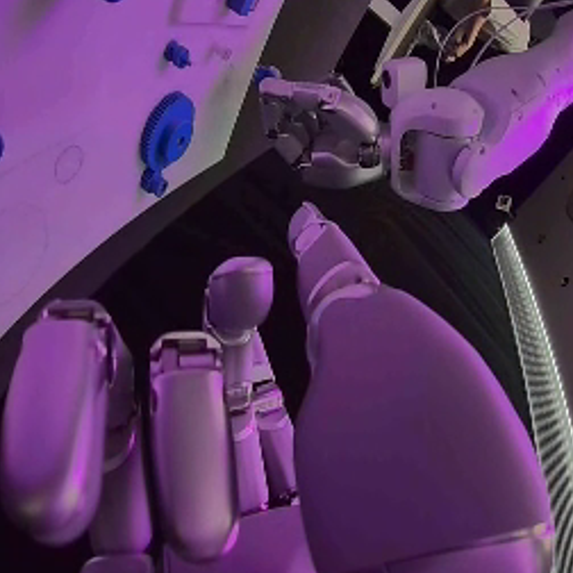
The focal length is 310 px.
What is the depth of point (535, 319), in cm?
175.7
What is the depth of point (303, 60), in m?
0.440
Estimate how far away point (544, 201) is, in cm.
213.0
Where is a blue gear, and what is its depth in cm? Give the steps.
Pixel: (169, 130)
Edges: (141, 185), (186, 96)
Size in pixels = sqrt((186 - 141)^2 + (185 - 96)^2) = 100 px
Actual size: about 7.7 cm
Depth = focal length * actual size / size in pixels = 310 * 7.7 / 100 = 23.9 cm
